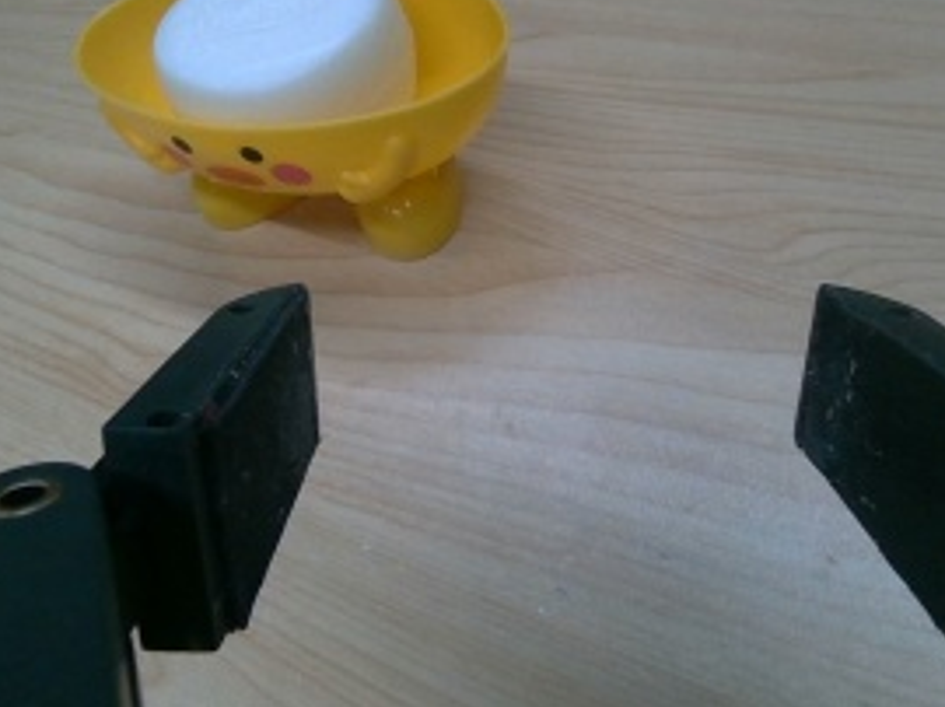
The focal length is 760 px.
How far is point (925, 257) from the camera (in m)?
0.193
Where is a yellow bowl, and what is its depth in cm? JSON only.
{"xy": [369, 159], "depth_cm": 18.2}
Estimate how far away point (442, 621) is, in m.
0.160
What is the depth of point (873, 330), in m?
0.085
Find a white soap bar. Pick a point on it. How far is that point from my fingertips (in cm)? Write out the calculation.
Where the fingertips would meet: at (555, 352), depth ≈ 11.2 cm
White soap bar: at (281, 47), depth ≈ 18.2 cm
Forward = object depth - fingertip depth = 18.2 - 11.2 = 7.0 cm
Right of the fingertips ≈ -6.0 cm
Down from the fingertips ≈ -6.9 cm
Distance = √(forward² + right² + down²) = √(7.0² + (-6.0)² + (-6.9)²) = 11.5 cm
